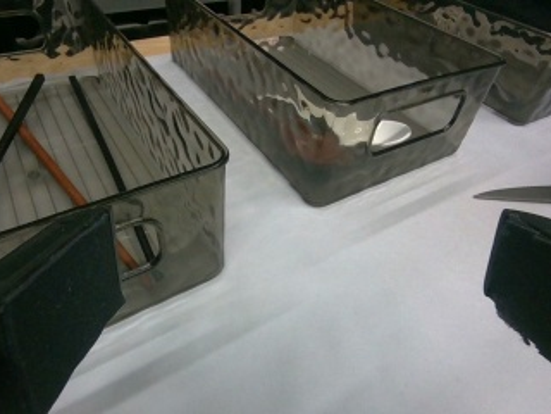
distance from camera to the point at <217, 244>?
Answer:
It's 182mm away.
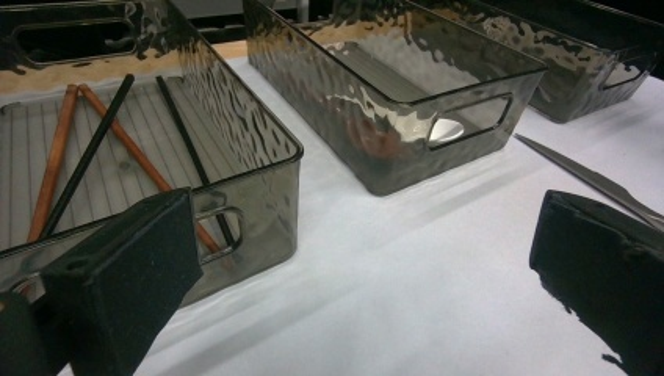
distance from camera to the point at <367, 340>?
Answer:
It's 172mm away.
